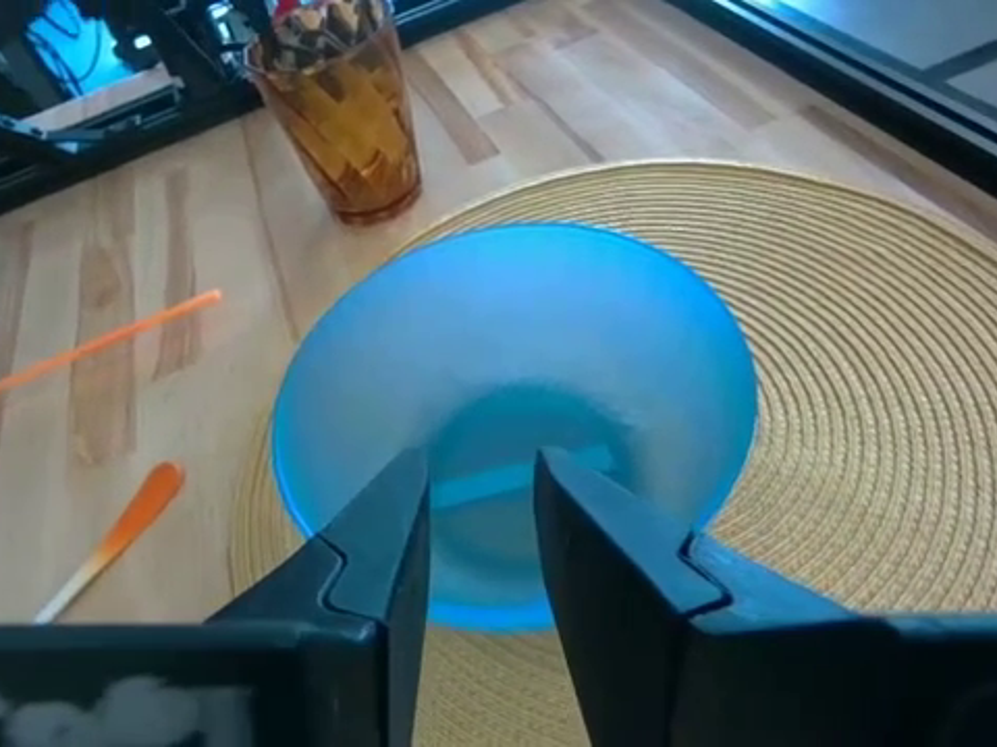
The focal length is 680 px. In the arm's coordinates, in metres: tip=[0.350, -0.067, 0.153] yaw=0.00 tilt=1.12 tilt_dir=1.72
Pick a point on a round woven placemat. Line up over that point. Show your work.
Round woven placemat: at (912, 501)
Spot straight below the gripper: (604, 738)
Gap right in the picture: about 0.125 m
Gap up in the picture: about 0.071 m
Picture right, in the arm's axes = (cos(yaw), sin(yaw)) = (cos(0.00), sin(0.00)) = (1.000, 0.000)
Picture up, in the arm's axes = (-sin(yaw), cos(yaw)) = (0.000, 1.000)
Move = gap right * picture right + gap up * picture up = 0.125 * (1.000, 0.000) + 0.071 * (0.000, 1.000) = (0.125, 0.071) m
Goal = tip + move = (0.350, -0.067) + (0.125, 0.071) = (0.475, 0.004) m
Length of the move = sqrt(0.125^2 + 0.071^2) = 0.144 m
Lined up to begin with (within 0.02 m)? 0.144 >= 0.02, so no
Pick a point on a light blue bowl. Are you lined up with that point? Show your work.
Light blue bowl: at (539, 335)
Spot straight below the gripper: (604, 738)
Gap right in the picture: about 0.000 m
Gap up in the picture: about 0.165 m
Picture right, in the arm's axes = (cos(yaw), sin(yaw)) = (cos(0.00), sin(0.00)) = (1.000, 0.000)
Picture up, in the arm's axes = (-sin(yaw), cos(yaw)) = (0.000, 1.000)
Move = gap right * picture right + gap up * picture up = 0.000 * (1.000, 0.000) + 0.165 * (0.000, 1.000) = (0.000, 0.165) m
Goal = tip + move = (0.350, -0.067) + (0.000, 0.165) = (0.350, 0.098) m
Length of the move = sqrt(0.000^2 + 0.165^2) = 0.165 m
Lined up (within 0.02 m)? 0.165 >= 0.02, so no
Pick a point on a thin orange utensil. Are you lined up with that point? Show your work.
Thin orange utensil: at (165, 480)
Spot straight below the gripper: (604, 738)
Gap right in the picture: about -0.199 m
Gap up in the picture: about 0.130 m
Picture right, in the arm's axes = (cos(yaw), sin(yaw)) = (cos(0.00), sin(0.00)) = (1.000, 0.000)
Picture up, in the arm's axes = (-sin(yaw), cos(yaw)) = (0.000, 1.000)
Move = gap right * picture right + gap up * picture up = -0.199 * (1.000, 0.000) + 0.130 * (0.000, 1.000) = (-0.199, 0.130) m
Goal = tip + move = (0.350, -0.067) + (-0.199, 0.130) = (0.151, 0.063) m
Length of the move = sqrt((-0.199)^2 + 0.130^2) = 0.238 m
Lined up (within 0.02 m)? 0.238 >= 0.02, so no
